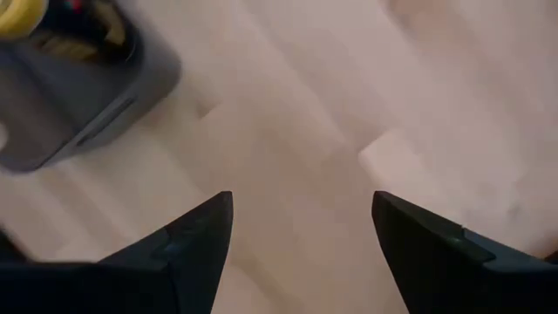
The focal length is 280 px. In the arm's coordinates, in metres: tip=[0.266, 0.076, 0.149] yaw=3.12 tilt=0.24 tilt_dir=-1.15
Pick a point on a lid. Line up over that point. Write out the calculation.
Lid: pixel (18, 14)
Going straight down, the gripper lands at: (306, 152)
Offset right in the picture: about -0.151 m
Offset up in the picture: about 0.087 m
Picture right, in the arm's axes = (cos(yaw), sin(yaw)) = (cos(3.12), sin(3.12)) = (-1.000, 0.022)
Picture up, in the arm's axes = (-sin(yaw), cos(yaw)) = (-0.022, -1.000)
Move = offset right * picture right + offset up * picture up = -0.151 * (-1.000, 0.022) + 0.087 * (-0.022, -1.000) = (0.149, -0.090) m
Target = tip + move = (0.266, 0.076) + (0.149, -0.090) = (0.415, -0.014) m
Distance to move = sqrt(0.149^2 + (-0.090)^2) = 0.174 m
Lined up already (within 0.02 m)? 0.174 >= 0.02, so no
